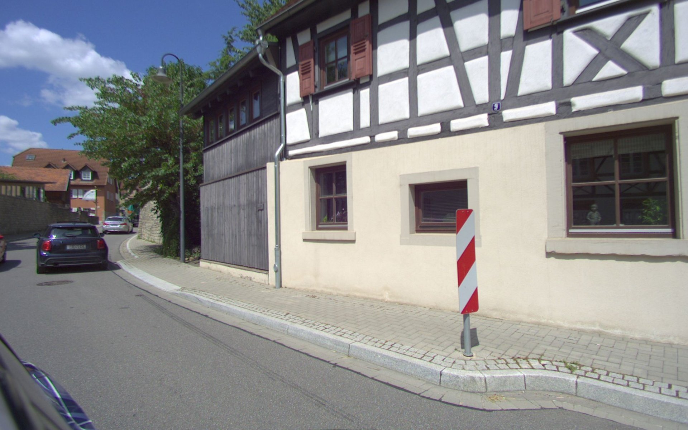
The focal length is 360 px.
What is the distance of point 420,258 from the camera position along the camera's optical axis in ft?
17.3

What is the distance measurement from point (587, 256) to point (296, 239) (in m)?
4.69

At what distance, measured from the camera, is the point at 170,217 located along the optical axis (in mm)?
15903

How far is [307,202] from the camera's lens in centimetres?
683

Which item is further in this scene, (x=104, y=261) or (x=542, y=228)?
(x=104, y=261)

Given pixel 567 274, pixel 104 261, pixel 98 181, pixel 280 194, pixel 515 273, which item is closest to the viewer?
pixel 567 274

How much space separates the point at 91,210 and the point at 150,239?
43.2 meters

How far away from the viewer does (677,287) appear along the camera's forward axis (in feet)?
11.7

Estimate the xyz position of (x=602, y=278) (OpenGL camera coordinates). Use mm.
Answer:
(2887, -686, -3917)

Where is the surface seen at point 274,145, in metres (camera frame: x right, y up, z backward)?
(-1.39, 1.43, -7.68)

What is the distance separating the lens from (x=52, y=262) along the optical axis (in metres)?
9.46

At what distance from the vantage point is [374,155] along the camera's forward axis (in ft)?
19.2

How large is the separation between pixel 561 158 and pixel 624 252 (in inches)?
46.2

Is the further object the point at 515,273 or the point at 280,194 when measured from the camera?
the point at 280,194

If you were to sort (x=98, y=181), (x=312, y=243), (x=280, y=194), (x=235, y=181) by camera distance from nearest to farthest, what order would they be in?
1. (x=312, y=243)
2. (x=280, y=194)
3. (x=235, y=181)
4. (x=98, y=181)

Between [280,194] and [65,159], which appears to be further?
[65,159]

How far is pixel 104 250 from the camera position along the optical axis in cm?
1034

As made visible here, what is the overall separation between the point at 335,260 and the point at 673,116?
4.73 meters

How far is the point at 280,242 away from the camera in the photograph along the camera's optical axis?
7.29 metres

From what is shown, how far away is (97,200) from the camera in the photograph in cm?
5526

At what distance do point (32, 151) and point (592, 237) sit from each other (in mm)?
73935

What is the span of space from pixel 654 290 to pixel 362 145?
4301mm

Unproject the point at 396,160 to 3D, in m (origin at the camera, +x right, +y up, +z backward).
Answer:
(0.90, 0.81, -5.59)
